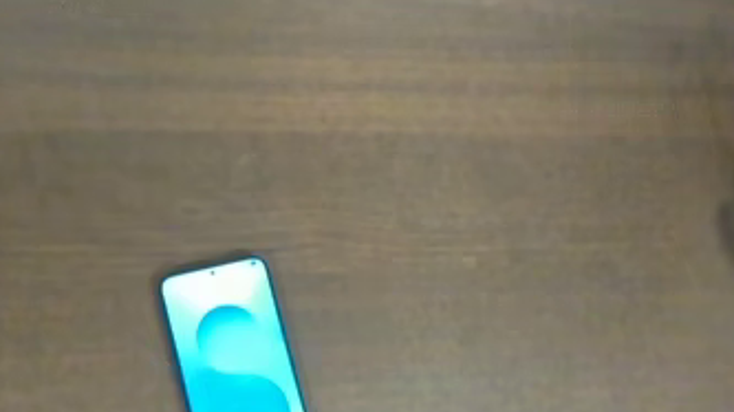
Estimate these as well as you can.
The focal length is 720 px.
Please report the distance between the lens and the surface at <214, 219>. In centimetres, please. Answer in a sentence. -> The depth of the surface at <214, 219> is 49.7 centimetres.
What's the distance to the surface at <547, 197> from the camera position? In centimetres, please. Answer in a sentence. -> The camera sees the surface at <547, 197> at a depth of 59.2 centimetres.
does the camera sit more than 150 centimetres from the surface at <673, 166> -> nope
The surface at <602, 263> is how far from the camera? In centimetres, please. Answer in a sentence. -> Relative to the camera, the surface at <602, 263> sits at a depth of 59.0 centimetres.
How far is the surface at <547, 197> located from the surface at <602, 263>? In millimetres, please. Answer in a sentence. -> The straight-line distance between the surface at <547, 197> and the surface at <602, 263> is 67 millimetres.
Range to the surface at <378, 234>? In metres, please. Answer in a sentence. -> In this image, the depth of the surface at <378, 234> is roughly 0.534 metres.
